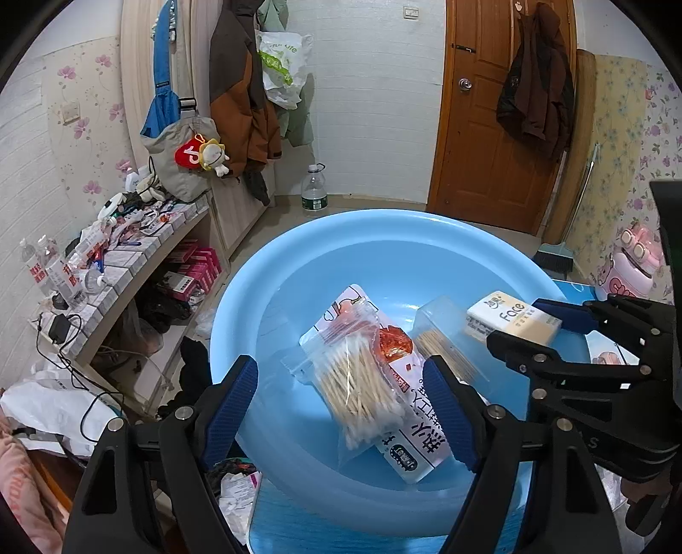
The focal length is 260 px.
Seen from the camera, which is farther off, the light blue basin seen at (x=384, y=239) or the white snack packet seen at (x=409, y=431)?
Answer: light blue basin
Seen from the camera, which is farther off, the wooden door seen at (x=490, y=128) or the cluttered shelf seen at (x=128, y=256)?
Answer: wooden door
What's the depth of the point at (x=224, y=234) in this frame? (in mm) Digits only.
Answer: 1057
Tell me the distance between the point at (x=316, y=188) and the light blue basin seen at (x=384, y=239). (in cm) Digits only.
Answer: 134.6
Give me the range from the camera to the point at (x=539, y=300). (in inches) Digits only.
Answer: 5.9
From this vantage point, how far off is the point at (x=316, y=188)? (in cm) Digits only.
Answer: 145.9
